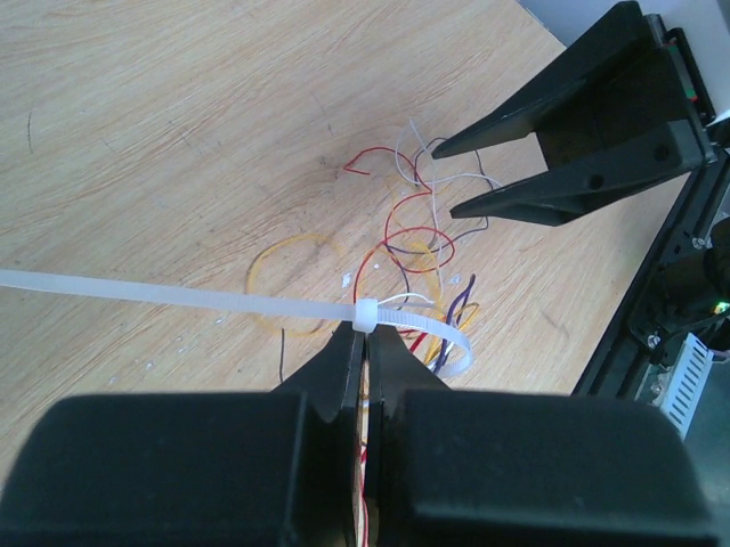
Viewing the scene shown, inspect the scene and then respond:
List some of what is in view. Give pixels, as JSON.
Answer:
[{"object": "translucent white plastic zip tie", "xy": [171, 294]}]

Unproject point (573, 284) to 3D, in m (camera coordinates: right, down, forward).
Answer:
(0.237, 0.011, 0.508)

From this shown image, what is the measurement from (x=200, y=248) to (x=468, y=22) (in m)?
0.487

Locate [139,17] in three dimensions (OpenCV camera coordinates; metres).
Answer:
(-0.233, -0.265, 0.455)

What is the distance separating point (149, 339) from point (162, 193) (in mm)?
133

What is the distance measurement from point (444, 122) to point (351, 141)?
0.127m

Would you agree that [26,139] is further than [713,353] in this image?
No

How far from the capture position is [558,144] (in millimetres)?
275

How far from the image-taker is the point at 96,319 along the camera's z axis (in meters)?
0.348

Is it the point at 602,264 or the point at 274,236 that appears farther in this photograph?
the point at 602,264

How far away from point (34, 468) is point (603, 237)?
61.1 centimetres

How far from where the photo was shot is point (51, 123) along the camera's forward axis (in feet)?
1.281

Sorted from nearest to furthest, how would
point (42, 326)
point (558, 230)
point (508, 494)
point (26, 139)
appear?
point (508, 494) < point (42, 326) < point (26, 139) < point (558, 230)

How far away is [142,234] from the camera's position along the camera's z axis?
382mm

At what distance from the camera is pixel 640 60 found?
0.220 m

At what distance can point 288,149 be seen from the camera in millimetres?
455

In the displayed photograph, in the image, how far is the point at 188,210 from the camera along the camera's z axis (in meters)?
0.401

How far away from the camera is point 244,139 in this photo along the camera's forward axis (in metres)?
0.444
